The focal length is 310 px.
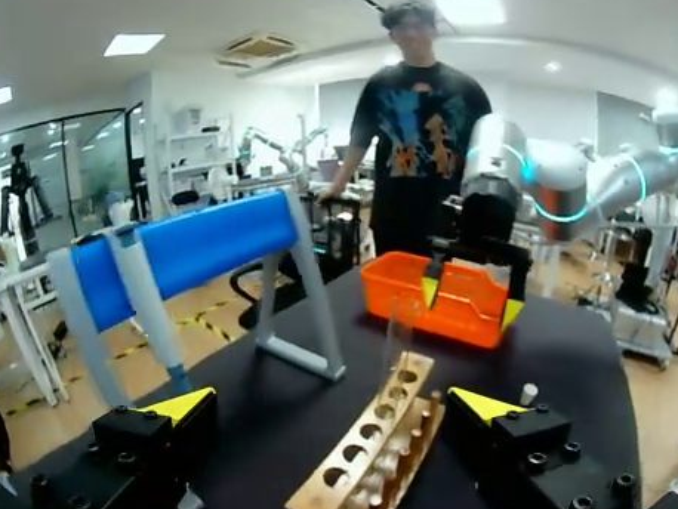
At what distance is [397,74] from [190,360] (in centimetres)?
174.6

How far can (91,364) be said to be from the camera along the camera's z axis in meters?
0.175

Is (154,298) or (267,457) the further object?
(267,457)

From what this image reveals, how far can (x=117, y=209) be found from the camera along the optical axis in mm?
1357

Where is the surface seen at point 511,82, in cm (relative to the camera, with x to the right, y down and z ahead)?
(270.4, -276.2, 386.3)

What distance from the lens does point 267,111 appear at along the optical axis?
17.251 ft

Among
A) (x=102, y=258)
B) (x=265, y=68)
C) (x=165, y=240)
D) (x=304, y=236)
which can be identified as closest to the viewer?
(x=102, y=258)

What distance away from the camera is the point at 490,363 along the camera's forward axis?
1.499 feet

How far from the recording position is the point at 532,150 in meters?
0.414

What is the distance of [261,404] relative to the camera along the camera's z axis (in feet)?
1.266

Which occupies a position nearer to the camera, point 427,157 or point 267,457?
point 267,457

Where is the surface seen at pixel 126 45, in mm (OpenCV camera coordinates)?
(-2287, -2392, 2287)

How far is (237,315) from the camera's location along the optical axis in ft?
6.861

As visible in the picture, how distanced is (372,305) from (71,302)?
0.522 metres

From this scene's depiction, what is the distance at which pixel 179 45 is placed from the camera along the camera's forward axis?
286.5cm

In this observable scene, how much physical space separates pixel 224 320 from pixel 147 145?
362.3 cm

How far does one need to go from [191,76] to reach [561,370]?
17.711ft

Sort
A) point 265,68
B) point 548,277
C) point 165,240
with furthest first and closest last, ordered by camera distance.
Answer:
point 265,68, point 548,277, point 165,240

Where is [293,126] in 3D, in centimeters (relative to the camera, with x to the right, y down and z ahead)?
(-86.8, -254.1, 581.2)

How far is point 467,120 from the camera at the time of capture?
0.877 meters

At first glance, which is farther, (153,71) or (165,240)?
(153,71)

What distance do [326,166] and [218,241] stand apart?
2.184m

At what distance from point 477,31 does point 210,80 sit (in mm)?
3970
